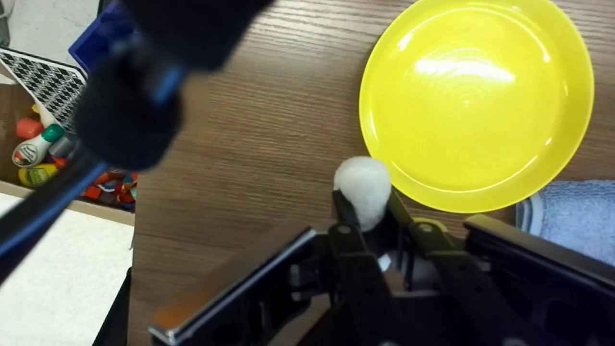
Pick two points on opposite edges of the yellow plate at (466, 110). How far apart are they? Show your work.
Actual size ~ 18.6 cm
Edges: (358, 106), (592, 106)
Size in the image = 592 - 358 = 234 px
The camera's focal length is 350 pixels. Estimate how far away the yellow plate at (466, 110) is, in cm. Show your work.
Depth = focal length * actual size / size in the image = 350 * 18.6 / 234 = 27.8 cm
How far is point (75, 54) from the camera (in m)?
0.66
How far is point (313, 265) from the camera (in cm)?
11.3
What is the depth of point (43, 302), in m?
1.10
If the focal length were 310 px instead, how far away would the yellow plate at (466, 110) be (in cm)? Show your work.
Depth = focal length * actual size / size in the image = 310 * 18.6 / 234 = 24.6 cm
